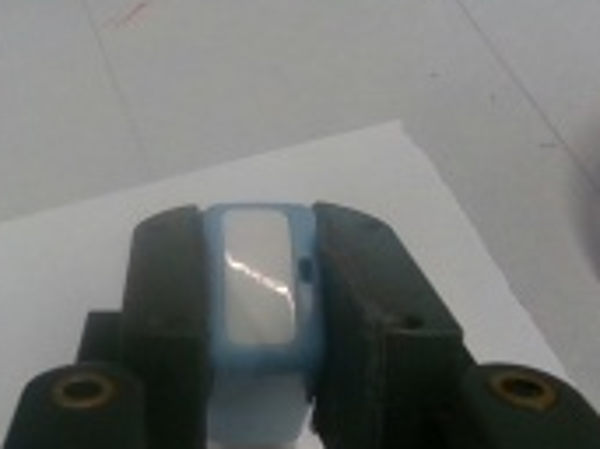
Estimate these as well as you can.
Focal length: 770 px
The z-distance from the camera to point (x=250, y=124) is 17.8 centimeters.
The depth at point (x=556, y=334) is 16.0 centimeters.
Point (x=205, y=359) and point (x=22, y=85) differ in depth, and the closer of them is point (x=205, y=359).
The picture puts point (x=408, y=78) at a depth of 19.1 centimeters.
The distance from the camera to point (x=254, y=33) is 19.3 centimeters.
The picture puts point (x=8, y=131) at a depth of 16.8 centimeters.
